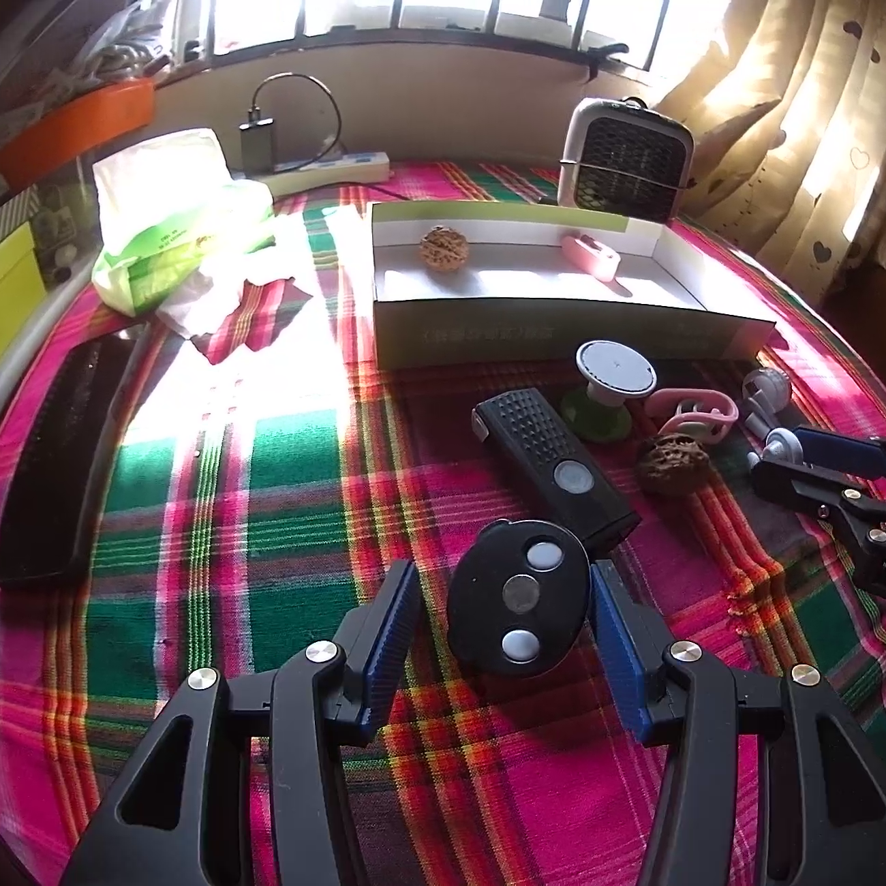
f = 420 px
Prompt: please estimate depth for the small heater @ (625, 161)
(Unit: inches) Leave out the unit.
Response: 11.5

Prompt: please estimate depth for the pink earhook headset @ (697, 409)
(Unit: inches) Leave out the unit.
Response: 7.1

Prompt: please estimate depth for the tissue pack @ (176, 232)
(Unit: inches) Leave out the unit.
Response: 7.8

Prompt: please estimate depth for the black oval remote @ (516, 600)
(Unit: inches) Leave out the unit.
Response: 4.2

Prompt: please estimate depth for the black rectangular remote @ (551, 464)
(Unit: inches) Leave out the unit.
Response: 5.3

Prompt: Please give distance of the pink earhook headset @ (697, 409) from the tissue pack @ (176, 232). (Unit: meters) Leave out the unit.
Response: 0.354

